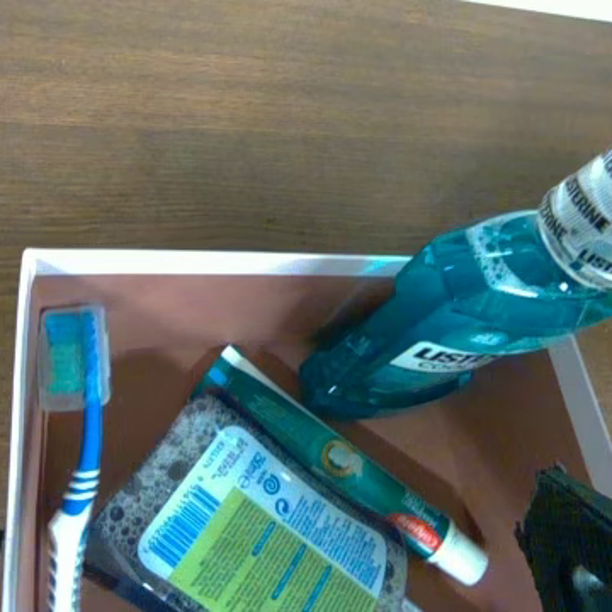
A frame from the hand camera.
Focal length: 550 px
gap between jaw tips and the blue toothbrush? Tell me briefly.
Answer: About 4 inches straight-line.
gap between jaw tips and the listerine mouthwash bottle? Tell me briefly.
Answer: About 4 inches straight-line.
